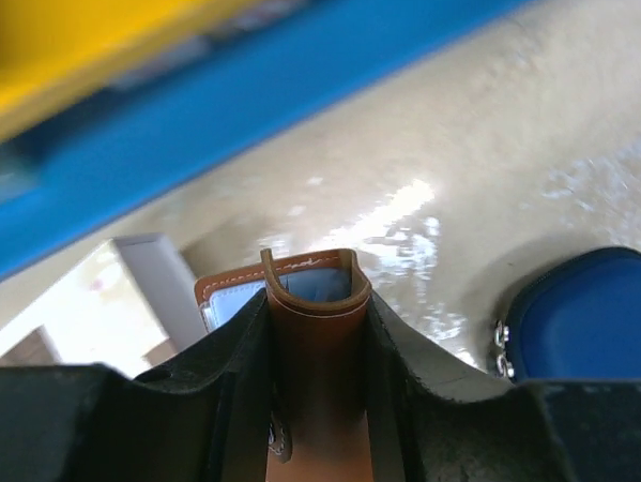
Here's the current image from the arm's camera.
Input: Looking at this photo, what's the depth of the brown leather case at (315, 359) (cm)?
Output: 12.0
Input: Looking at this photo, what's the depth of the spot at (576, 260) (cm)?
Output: 22.3
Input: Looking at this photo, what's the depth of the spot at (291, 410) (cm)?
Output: 13.0
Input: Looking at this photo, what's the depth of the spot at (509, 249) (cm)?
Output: 25.9
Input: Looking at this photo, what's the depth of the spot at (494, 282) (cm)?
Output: 25.9
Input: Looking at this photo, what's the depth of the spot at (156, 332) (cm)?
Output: 21.7
